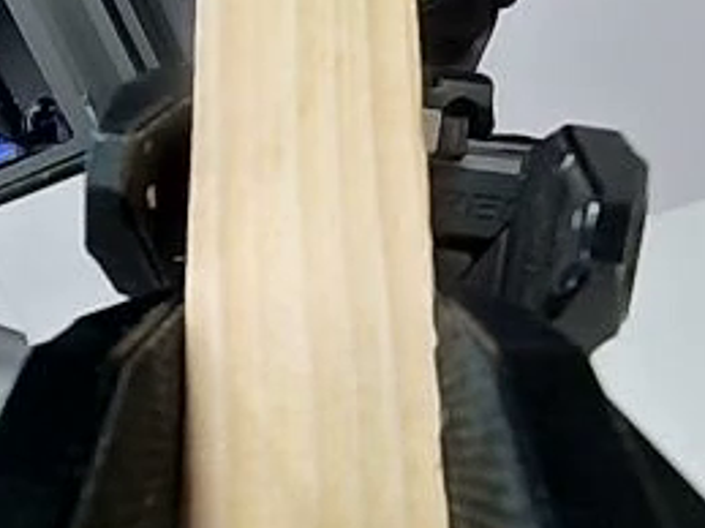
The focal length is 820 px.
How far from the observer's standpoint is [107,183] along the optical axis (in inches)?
5.14

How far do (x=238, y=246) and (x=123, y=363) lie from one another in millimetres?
26

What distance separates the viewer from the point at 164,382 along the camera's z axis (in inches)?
3.32

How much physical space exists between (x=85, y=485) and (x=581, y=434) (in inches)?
1.52

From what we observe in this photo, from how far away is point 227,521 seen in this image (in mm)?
86

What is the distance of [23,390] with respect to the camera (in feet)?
0.25

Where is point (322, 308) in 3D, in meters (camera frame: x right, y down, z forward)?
(-0.004, 0.005, 0.094)

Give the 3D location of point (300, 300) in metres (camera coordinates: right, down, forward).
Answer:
(-0.006, 0.004, 0.094)

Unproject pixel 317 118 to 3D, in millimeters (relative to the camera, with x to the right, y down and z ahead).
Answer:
(-5, -18, 103)

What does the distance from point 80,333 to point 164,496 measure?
18 millimetres

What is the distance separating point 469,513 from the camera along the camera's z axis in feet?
0.26

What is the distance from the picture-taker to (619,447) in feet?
0.22

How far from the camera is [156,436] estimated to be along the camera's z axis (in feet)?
0.26

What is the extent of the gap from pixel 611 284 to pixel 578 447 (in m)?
0.07

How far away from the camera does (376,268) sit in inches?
3.80

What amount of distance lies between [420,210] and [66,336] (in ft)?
0.14

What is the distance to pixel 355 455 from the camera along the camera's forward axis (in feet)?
0.29
